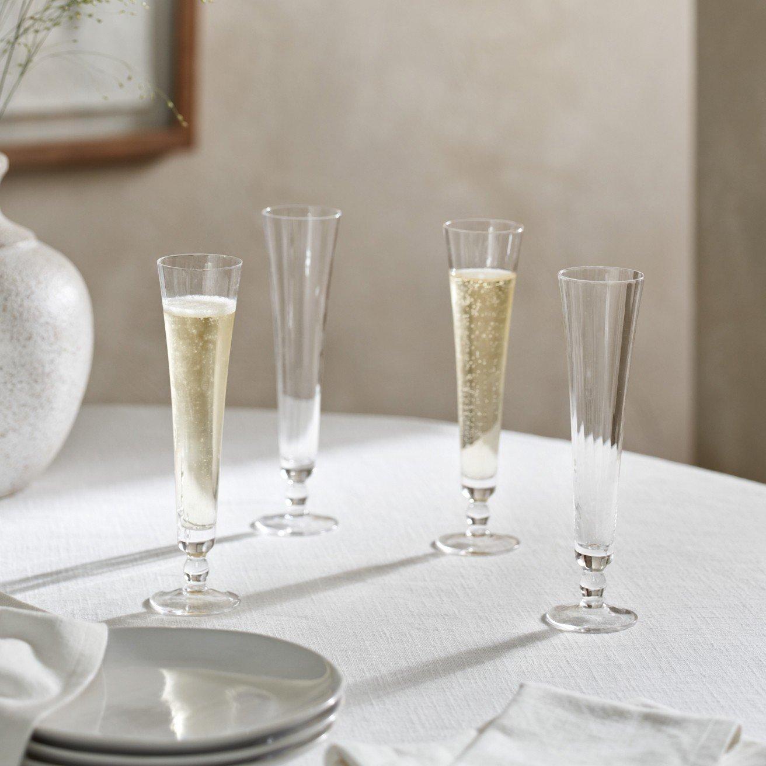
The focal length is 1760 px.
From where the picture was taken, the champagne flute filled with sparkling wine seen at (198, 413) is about 1188 mm away.
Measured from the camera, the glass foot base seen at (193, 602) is 1203 mm away.
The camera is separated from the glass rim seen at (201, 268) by 1185 mm.
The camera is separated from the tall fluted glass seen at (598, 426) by 1160 mm.
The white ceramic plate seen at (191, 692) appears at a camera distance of 1023 mm.
